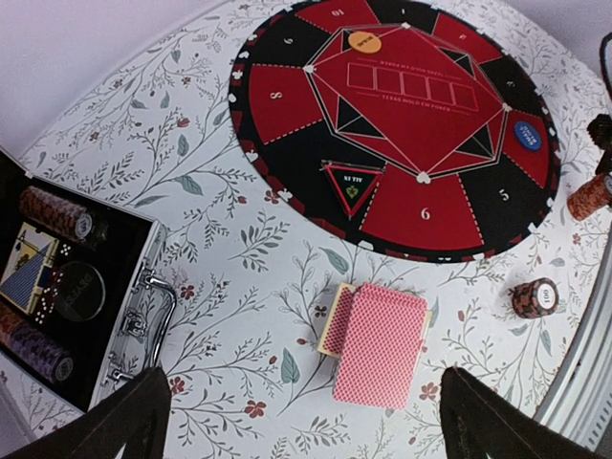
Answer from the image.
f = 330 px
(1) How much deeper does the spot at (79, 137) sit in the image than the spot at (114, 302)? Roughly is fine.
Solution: Close to 10 cm.
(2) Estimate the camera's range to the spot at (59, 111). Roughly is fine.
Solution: Roughly 37 cm from the viewpoint.
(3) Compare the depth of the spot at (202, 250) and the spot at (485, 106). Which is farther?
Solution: Farther: the spot at (485, 106)
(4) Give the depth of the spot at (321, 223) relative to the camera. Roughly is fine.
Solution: Roughly 32 cm from the viewpoint.
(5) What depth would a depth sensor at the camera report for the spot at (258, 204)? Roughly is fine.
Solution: That's 33 cm.
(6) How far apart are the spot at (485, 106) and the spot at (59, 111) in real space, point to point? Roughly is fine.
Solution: Estimated: 62 cm.
